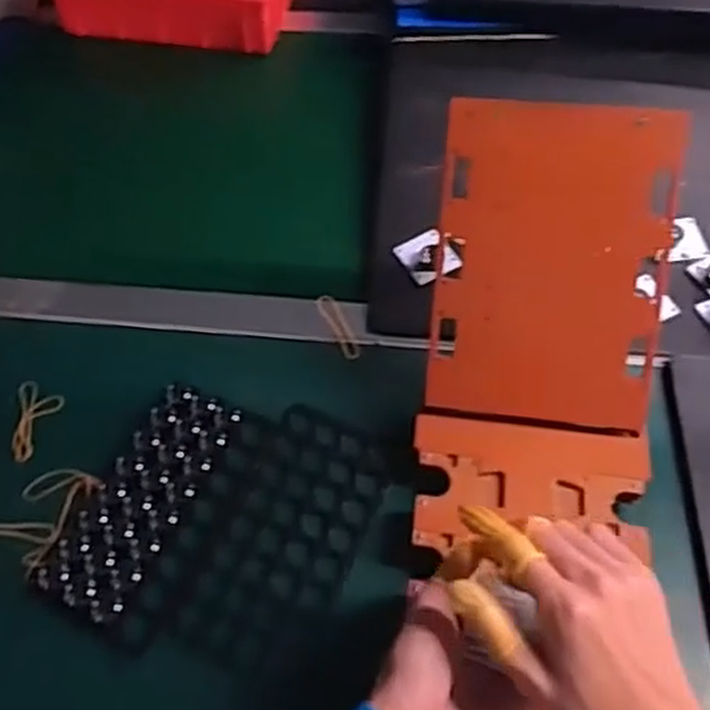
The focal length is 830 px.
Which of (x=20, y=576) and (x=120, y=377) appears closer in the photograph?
(x=20, y=576)

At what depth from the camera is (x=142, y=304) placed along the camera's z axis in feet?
2.530

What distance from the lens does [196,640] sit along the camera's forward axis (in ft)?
1.990

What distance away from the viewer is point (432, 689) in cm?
47.4

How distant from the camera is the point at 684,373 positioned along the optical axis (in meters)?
0.697

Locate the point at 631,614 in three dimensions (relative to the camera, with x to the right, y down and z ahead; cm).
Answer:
(13.9, 12.8, 45.7)

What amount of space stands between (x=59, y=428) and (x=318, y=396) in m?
0.217

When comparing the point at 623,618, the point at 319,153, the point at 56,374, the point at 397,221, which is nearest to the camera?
the point at 623,618

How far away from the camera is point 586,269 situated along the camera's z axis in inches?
23.59

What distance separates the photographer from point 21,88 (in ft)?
3.174

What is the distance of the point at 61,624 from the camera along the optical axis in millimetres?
597

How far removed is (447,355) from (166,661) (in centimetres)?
29.0

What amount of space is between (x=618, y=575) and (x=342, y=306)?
1.149ft

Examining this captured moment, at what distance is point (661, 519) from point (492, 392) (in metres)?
0.156

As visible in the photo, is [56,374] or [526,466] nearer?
[526,466]

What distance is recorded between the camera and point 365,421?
0.688m

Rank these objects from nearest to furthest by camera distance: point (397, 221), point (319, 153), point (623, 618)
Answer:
1. point (623, 618)
2. point (397, 221)
3. point (319, 153)

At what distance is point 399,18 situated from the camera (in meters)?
0.878

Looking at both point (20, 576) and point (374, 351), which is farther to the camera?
point (374, 351)

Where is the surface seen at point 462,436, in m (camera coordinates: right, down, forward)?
(0.079, 0.057, 0.642)

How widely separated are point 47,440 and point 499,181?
1.368 ft

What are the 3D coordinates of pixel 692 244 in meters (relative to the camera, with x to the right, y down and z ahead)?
(0.300, -0.103, 0.752)

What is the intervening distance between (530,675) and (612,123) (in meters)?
0.344
